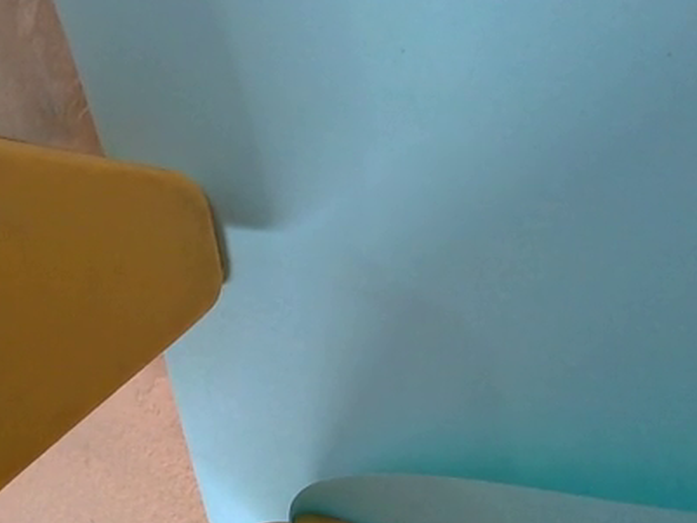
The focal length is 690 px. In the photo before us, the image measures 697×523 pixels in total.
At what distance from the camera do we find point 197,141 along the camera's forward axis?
0.295 feet

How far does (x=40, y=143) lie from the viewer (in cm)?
11.3

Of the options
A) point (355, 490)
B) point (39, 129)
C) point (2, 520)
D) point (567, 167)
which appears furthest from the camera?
point (2, 520)

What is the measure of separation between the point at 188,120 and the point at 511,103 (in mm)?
44

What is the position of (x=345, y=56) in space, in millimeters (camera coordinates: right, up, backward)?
(0, 21, -73)

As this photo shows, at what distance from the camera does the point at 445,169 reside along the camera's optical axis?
2.74 inches

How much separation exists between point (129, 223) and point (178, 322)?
1.2 cm

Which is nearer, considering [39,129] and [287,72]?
[287,72]

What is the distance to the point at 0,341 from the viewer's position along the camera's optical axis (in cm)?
5.6

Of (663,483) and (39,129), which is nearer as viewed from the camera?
(663,483)

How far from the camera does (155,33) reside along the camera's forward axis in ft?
0.29

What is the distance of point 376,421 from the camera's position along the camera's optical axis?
8.2 centimetres

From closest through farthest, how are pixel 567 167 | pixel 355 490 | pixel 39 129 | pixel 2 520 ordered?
pixel 567 167 → pixel 355 490 → pixel 39 129 → pixel 2 520

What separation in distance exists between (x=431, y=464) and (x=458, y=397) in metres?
0.01

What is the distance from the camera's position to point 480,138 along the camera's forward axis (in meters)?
0.07

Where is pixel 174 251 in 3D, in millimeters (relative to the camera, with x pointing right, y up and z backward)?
(-19, 1, -73)

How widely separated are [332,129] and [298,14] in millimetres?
13

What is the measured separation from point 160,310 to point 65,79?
0.171 feet

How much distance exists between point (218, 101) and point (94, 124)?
1.09 inches

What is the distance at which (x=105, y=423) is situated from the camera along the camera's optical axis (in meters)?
0.12

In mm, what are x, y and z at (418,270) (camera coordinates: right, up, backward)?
(7, -1, -75)

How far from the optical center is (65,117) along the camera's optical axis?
0.11m

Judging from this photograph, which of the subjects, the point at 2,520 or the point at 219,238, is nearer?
the point at 219,238
